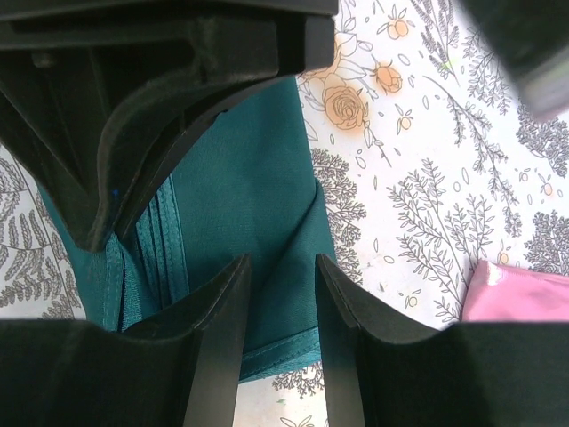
Give me the depth of the spot at pixel (298, 270). Reply in plain English. Looking through the camera, the spot at pixel (298, 270) is about 17.1 centimetres away.
The spot at pixel (516, 296) — depth? Reply in plain English. From where the picture was taken, the spot at pixel (516, 296) is about 21.9 centimetres away.
Give the 3D distance separating the spot at pixel (516, 296) and the spot at pixel (339, 338). Reply in plain English. Going straight from the spot at pixel (516, 296) to the spot at pixel (339, 338) covers 19.1 centimetres.
Depth of the spot at pixel (181, 177) from the viewer? Reply in plain English. Seen from the camera, the spot at pixel (181, 177) lies at a depth of 16.6 centimetres.
Camera-to-spot at pixel (164, 176) range? Reply in plain English. Along the camera's viewing axis, the spot at pixel (164, 176) is 12.5 centimetres out.
